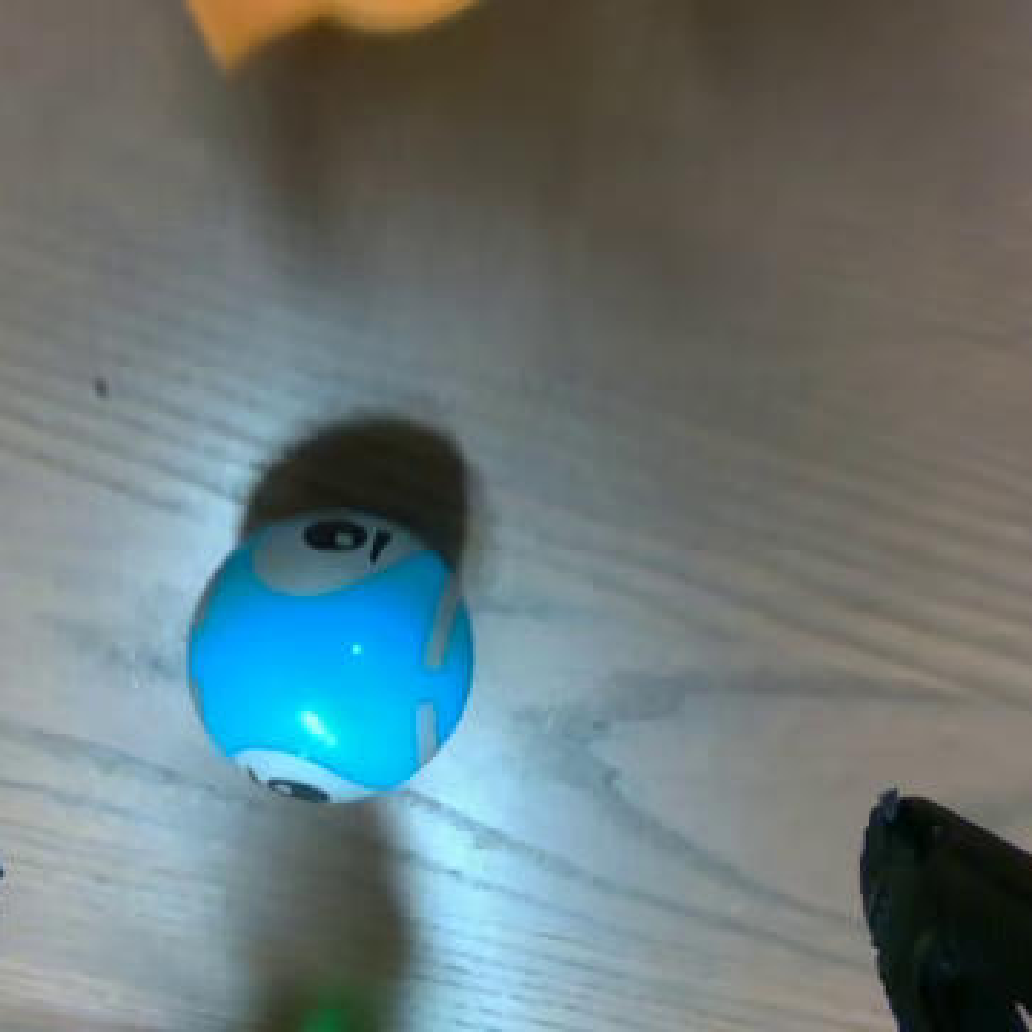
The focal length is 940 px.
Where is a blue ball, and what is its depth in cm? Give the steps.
Location: (331, 643)
Opposite edges: (331, 511), (331, 801)
Apparent span = 801 − 511 = 290 px
True span ≈ 5.6 cm
Distance from the camera = focal length × true span ÷ apparent span = 940 × 5.6 ÷ 290 = 18.2 cm
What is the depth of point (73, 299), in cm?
20.2
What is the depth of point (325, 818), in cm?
24.9
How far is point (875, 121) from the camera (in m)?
0.19
